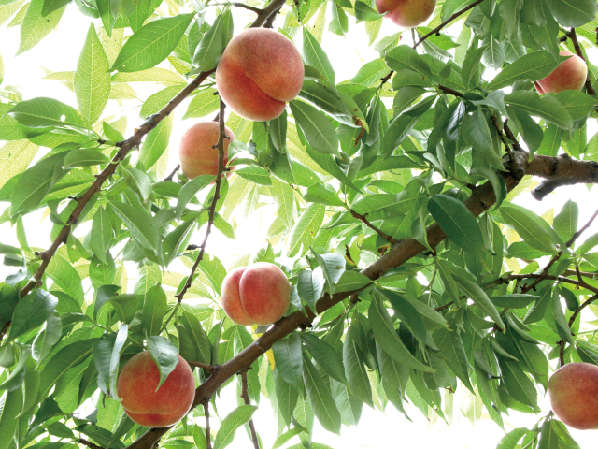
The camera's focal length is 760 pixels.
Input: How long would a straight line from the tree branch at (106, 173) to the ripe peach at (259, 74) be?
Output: 15.7 centimeters
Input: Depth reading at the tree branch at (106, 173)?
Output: That's 65.9 centimeters.
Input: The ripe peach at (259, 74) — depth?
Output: The depth is 66.1 centimeters.
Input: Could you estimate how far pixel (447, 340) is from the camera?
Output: Maybe 75.1 centimeters.
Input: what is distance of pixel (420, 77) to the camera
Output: Close to 72.2 centimeters.
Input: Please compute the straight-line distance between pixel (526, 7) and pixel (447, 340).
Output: Around 32.9 centimeters, point to point.
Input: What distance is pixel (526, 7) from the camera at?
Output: Looks like 73.3 centimeters.
